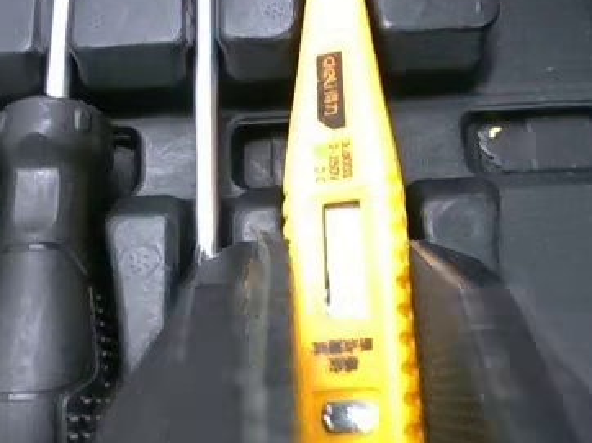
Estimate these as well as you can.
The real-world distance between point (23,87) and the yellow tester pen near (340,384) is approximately 3.4 in.
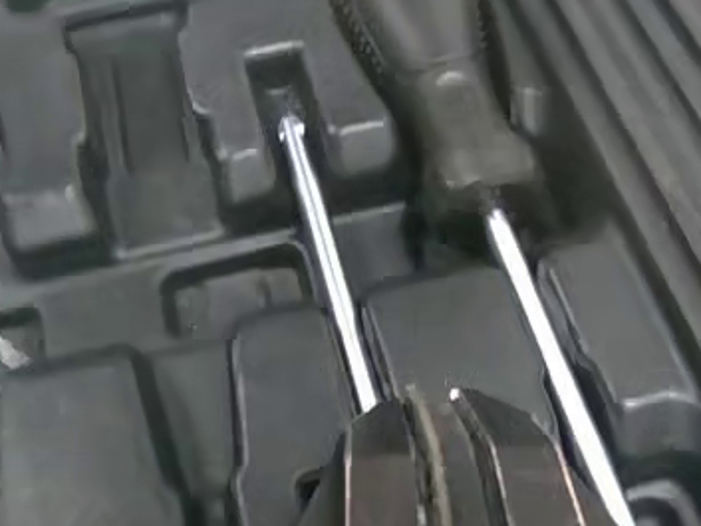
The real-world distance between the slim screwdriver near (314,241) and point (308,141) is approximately 0.9 in.
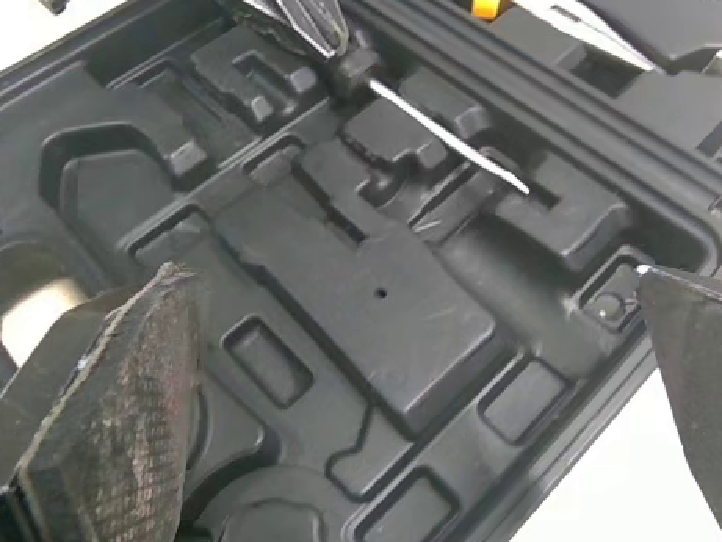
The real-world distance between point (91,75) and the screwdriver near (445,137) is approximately 5.5 in.
